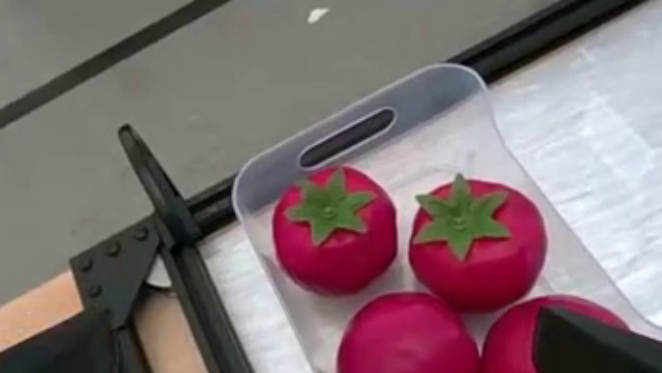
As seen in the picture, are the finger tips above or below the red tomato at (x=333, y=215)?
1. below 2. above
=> 1
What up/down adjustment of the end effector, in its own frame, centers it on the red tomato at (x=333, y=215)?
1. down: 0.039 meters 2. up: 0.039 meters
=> 1
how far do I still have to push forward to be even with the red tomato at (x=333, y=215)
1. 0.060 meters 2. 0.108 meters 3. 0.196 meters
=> 3
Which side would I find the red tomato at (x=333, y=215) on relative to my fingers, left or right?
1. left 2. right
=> 2
